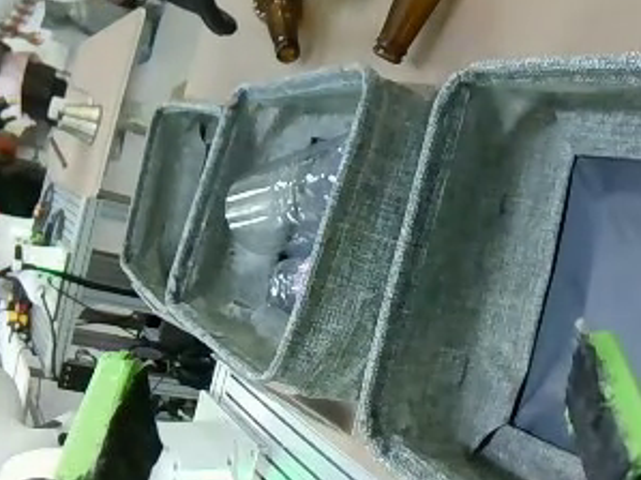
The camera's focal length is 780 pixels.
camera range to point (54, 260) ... 238.6 centimetres
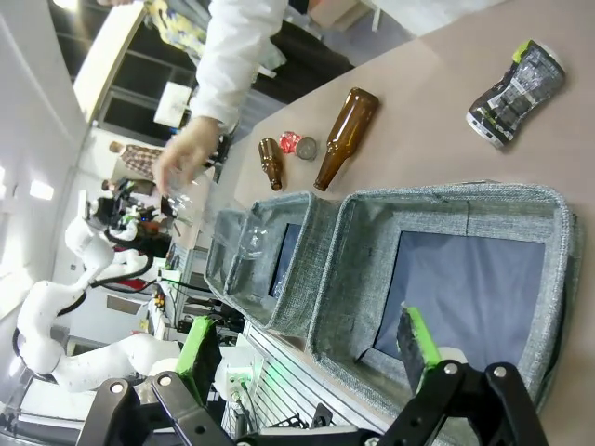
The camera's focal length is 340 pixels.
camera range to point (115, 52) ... 420.9 centimetres
